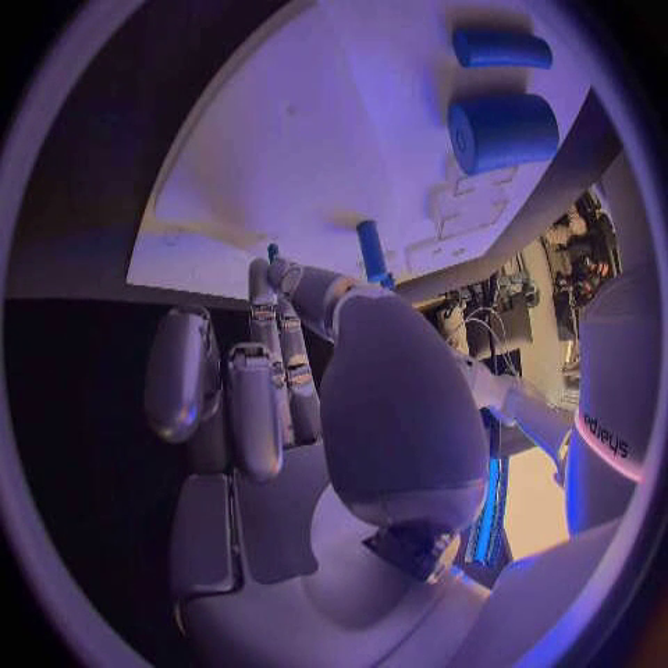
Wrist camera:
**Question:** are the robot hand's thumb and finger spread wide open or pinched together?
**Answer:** they're pinched together, with the tips closed around something small.

**Question:** Okay, the spot at 334,155 versus the small peg at 373,253: which one's closer to the camera? Return JSON.
**Answer:** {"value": "spot at 334,155"}

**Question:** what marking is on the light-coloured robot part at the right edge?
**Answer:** it has dark lettering that looks like "sharpa", upside down.

**Question:** Say whether the spot at 230,171 sits closer to the lens than the spot at 412,234 does. Return JSON.
**Answer:** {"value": true}

**Question:** Is the distance from the camera to the spot at 187,291 smaller than the distance from the camera to the spot at 412,174? Return JSON.
**Answer:** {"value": false}

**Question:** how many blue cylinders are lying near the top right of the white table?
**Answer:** two of them

